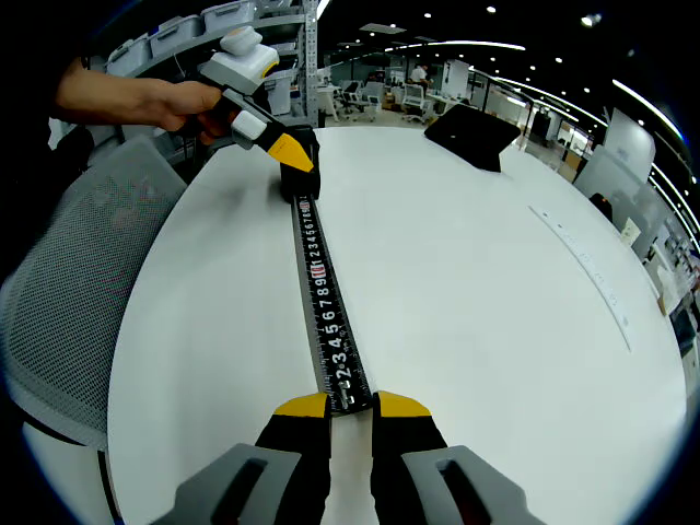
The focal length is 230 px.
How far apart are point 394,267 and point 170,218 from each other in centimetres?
31.6

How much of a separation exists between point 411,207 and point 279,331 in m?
0.201

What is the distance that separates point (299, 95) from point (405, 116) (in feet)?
11.180

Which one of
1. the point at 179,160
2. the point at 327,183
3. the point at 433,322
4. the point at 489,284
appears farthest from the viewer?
the point at 179,160

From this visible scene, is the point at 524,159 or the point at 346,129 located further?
the point at 524,159

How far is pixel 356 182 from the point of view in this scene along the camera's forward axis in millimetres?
296

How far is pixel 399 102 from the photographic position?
3545mm

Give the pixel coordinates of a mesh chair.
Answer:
[66,296]

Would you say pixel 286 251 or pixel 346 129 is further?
pixel 346 129

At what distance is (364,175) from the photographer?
31.1 centimetres

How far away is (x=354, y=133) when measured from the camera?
0.475 m

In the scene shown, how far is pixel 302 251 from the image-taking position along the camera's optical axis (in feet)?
0.630

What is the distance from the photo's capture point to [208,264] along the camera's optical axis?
0.192m

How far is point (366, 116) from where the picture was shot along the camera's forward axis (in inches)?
134.07

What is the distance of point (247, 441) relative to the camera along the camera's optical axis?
10.2cm

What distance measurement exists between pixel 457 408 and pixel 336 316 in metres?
0.101

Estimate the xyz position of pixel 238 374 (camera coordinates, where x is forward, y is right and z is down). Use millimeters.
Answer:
(130, -75, 63)

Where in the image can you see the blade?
(325, 317)

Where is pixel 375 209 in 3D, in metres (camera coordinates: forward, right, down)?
(0.251, 0.026, -0.077)
